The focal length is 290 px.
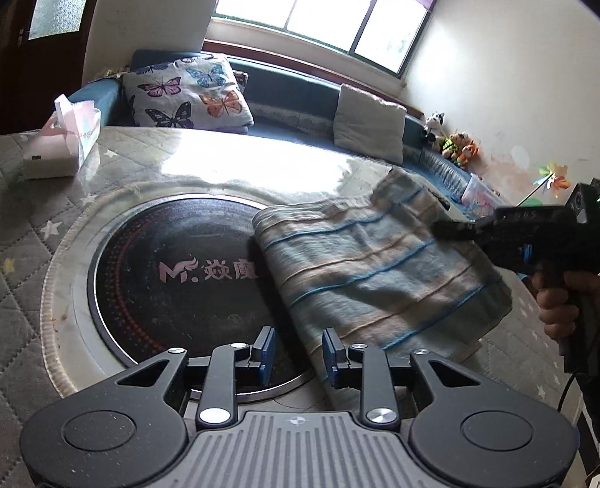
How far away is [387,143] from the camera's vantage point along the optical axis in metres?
1.99

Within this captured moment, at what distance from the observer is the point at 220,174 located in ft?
1.24

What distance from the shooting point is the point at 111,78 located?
3.528 ft

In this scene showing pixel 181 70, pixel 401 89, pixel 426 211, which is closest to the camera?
pixel 426 211

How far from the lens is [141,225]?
0.844 feet

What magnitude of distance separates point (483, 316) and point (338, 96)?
6.411 feet

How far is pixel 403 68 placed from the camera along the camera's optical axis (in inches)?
102.09

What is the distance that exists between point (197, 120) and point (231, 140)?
37.14 inches

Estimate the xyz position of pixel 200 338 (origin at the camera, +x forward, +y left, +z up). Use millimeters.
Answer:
(193, 73, -68)

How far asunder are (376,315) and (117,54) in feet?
6.53

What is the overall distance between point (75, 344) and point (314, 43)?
2.78 meters

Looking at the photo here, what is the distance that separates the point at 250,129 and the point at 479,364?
159.3 centimetres

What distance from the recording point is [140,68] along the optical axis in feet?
3.78

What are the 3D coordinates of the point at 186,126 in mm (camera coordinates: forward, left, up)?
(1212, 537, 566)

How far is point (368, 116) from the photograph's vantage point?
1.89m

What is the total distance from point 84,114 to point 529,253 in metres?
0.52

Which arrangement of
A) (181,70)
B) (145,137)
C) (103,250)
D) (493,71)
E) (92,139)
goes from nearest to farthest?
(103,250) < (92,139) < (145,137) < (181,70) < (493,71)

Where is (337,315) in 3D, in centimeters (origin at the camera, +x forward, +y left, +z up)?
(20.3, -2.7, -5.2)

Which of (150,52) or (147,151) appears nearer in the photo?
(147,151)

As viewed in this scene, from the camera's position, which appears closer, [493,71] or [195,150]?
[195,150]

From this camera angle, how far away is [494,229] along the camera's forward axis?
209mm

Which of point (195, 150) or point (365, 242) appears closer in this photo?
point (365, 242)

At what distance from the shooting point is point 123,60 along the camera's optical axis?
1.25 metres
